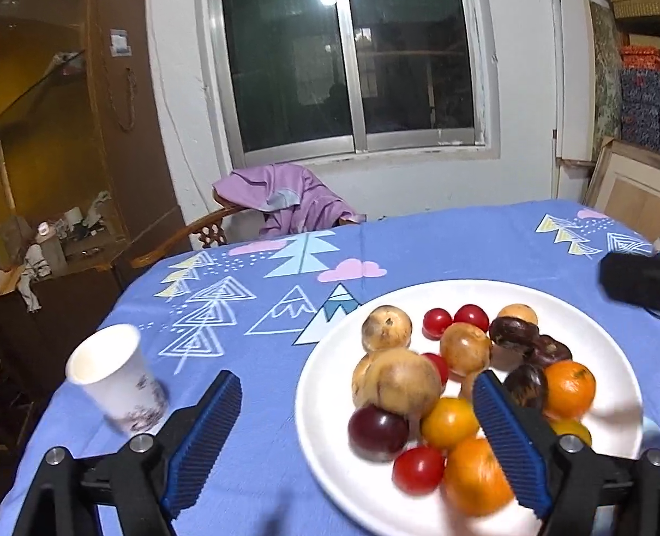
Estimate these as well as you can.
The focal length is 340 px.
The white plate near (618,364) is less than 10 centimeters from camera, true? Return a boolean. false
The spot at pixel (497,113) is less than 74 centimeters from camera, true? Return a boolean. false
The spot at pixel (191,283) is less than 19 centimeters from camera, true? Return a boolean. false
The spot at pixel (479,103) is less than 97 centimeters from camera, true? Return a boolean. false
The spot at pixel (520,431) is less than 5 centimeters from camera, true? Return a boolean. false
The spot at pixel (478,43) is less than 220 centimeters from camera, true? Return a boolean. true
